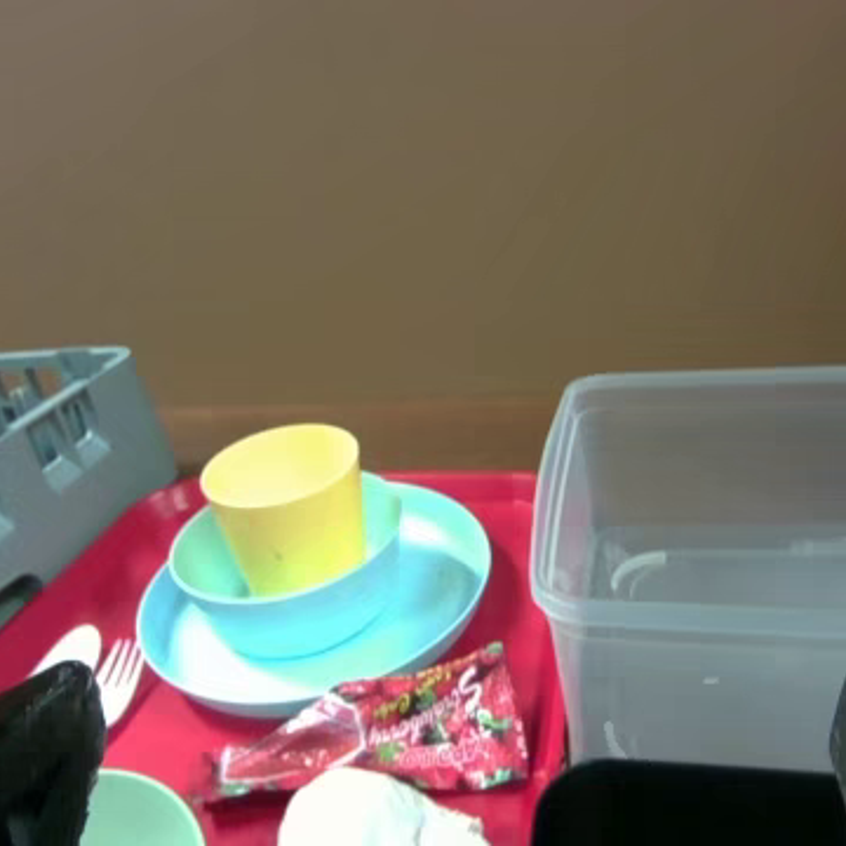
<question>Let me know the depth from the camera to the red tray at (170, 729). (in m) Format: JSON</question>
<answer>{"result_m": 0.341}</answer>
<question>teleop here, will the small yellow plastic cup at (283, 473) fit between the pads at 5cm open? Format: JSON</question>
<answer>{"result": false}</answer>
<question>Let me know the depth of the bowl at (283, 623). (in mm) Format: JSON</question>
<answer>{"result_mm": 346}</answer>
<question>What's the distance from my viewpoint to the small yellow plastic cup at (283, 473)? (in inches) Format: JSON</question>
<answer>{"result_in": 14.0}</answer>
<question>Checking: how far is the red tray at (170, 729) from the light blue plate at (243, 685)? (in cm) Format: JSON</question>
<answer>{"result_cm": 3.6}</answer>
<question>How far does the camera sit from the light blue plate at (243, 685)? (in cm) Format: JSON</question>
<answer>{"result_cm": 34.8}</answer>
